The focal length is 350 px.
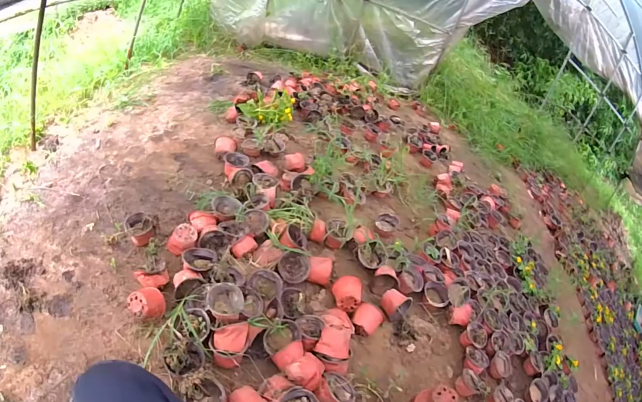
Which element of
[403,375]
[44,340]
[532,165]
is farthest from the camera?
[532,165]

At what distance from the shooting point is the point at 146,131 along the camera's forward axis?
1483 mm

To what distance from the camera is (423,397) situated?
669mm

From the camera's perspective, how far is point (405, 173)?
70.13 inches

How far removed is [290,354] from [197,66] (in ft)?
7.326

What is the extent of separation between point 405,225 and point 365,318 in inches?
25.27

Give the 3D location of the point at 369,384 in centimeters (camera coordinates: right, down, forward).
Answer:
(15.0, 49.2, 85.3)

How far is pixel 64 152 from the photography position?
1236mm

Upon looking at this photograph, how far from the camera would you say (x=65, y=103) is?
1490 millimetres

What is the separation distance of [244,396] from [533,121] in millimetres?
3438

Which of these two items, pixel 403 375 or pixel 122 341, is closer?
pixel 122 341

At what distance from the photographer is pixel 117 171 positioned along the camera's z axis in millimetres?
1209

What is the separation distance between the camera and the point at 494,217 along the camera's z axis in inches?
71.26

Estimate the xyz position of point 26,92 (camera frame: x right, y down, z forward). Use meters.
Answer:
(-1.680, -0.769, 1.460)

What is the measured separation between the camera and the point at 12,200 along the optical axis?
989mm

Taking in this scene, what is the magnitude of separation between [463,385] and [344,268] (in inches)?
22.54

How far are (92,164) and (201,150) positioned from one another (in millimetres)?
489

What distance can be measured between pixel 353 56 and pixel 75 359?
2.946 meters

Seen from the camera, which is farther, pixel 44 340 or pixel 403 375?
pixel 403 375

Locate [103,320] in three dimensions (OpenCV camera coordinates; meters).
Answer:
(-0.582, 0.307, 0.759)

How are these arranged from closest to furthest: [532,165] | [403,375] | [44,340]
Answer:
[44,340]
[403,375]
[532,165]

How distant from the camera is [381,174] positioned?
1.643 meters
